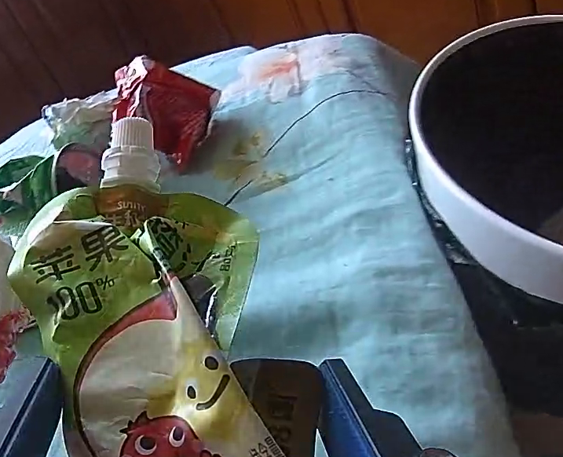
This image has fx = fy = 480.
camera depth of the green juice pouch near (166, 353) = 10.1 cm
farther object (pixel (89, 34) | pixel (557, 122)) = pixel (89, 34)
camera-to-pixel (356, 20) distance = 87.1 cm
farther of pixel (516, 336) and pixel (17, 195) = pixel (17, 195)
